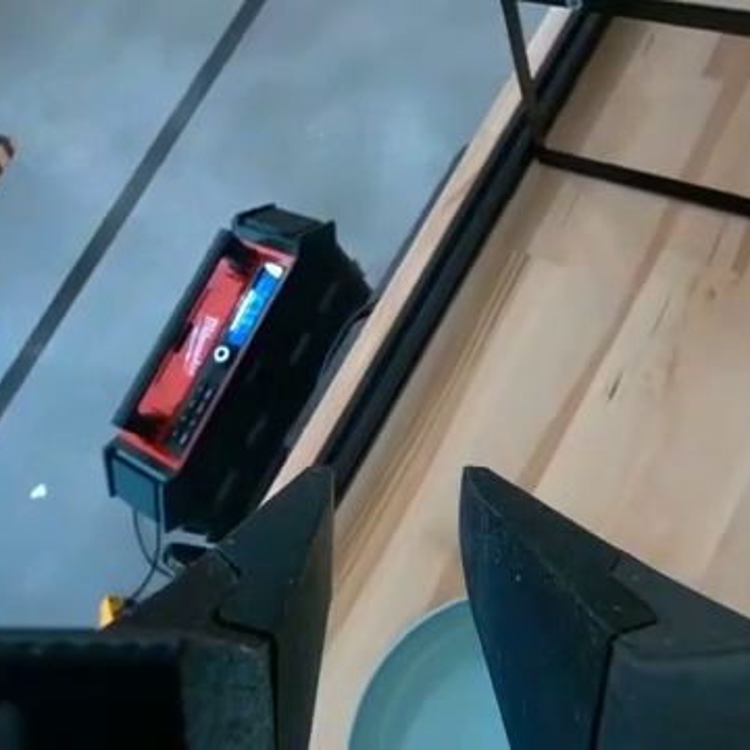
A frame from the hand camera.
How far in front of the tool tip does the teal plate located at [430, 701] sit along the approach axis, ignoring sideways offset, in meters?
The teal plate located at [430, 701]: 0.17 m.

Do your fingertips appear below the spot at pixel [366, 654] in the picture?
No.

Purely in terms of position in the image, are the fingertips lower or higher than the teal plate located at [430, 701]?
The fingertips are higher in the image.

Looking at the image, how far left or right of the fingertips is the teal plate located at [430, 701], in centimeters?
3 cm to the right, roughly.

